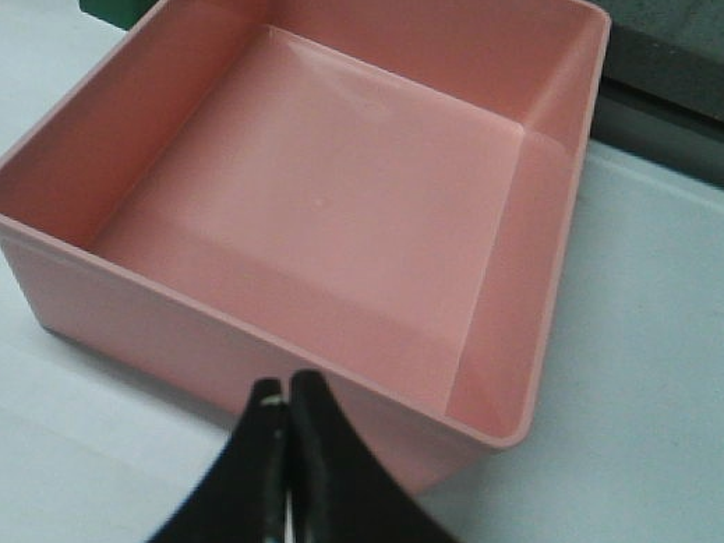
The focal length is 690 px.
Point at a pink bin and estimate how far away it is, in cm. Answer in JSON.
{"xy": [314, 169], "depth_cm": 45.3}
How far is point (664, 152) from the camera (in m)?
0.512
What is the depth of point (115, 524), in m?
0.307
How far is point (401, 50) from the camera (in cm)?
50.8
